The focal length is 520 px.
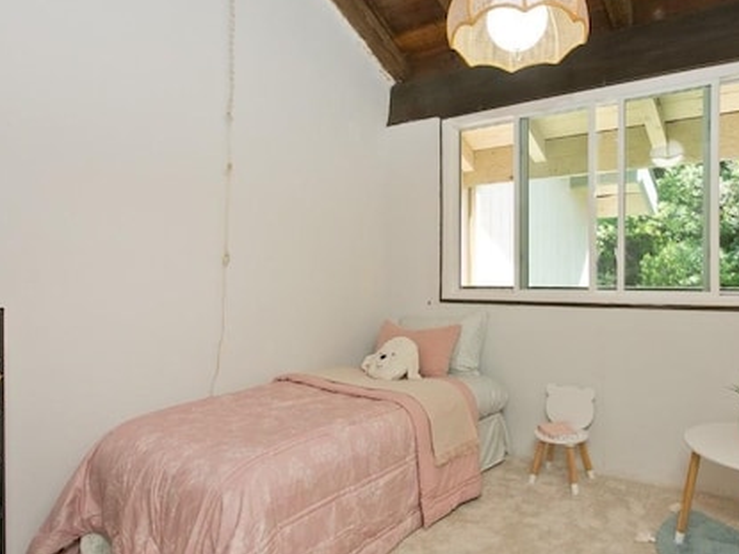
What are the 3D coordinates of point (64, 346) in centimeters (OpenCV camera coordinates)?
(-121, 28, 233)

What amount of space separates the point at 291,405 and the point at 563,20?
199cm

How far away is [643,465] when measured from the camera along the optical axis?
105 inches

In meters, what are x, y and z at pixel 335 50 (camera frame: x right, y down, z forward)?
(-0.20, -1.49, 3.50)

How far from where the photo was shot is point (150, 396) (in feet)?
8.49

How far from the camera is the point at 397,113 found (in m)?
3.81

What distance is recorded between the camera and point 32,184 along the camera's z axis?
7.36 feet

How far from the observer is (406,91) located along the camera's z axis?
12.3 ft

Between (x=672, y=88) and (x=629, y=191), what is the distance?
1.94ft

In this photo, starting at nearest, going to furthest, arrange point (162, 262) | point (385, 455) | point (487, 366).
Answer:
point (385, 455)
point (162, 262)
point (487, 366)

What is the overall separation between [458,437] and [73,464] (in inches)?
65.0

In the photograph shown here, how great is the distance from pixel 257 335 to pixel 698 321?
2391 millimetres

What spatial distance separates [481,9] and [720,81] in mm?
1696

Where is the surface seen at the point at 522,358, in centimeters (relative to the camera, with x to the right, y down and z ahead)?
(97, 51, 316)

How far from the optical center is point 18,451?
222 centimetres

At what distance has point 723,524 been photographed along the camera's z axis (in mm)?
2106

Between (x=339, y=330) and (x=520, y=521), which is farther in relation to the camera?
(x=339, y=330)

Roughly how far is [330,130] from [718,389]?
108 inches

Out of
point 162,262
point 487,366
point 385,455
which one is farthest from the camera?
point 487,366

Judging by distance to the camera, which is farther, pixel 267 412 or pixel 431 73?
pixel 431 73

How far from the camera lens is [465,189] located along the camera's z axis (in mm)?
3608

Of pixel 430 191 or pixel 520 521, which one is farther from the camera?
pixel 430 191

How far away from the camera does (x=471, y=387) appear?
9.55 feet
